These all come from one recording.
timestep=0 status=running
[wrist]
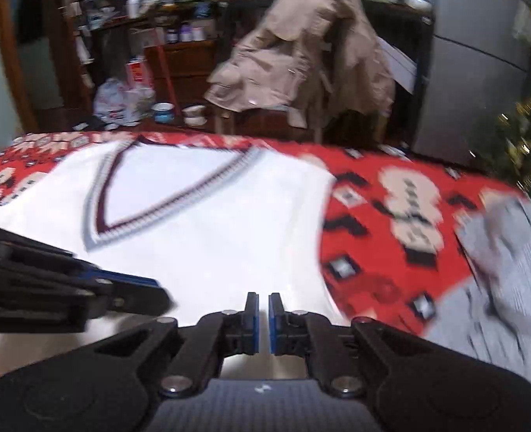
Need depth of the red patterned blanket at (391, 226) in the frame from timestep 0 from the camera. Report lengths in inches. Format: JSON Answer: {"result_in": 9.3}
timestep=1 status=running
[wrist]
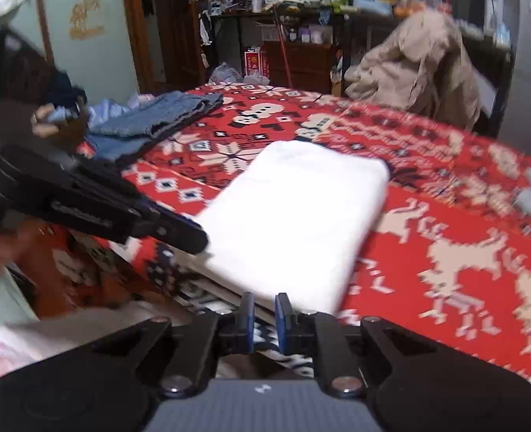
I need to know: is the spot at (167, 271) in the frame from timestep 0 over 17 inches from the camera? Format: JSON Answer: {"result": false}
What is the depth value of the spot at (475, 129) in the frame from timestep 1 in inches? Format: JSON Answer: {"result_in": 50.3}
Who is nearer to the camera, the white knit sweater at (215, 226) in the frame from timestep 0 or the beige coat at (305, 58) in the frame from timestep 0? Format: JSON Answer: {"result": "white knit sweater"}
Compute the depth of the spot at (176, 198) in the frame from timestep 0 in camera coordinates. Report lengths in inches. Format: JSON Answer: {"result_in": 10.6}
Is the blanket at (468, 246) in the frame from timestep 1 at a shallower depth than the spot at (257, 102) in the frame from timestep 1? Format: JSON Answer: {"result": true}
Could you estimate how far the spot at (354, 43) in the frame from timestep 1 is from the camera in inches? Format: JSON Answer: {"result_in": 63.2}
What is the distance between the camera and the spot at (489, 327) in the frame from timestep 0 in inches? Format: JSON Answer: {"result_in": 5.4}
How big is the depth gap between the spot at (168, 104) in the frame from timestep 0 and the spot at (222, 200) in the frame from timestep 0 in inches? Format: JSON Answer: {"result_in": 55.4}
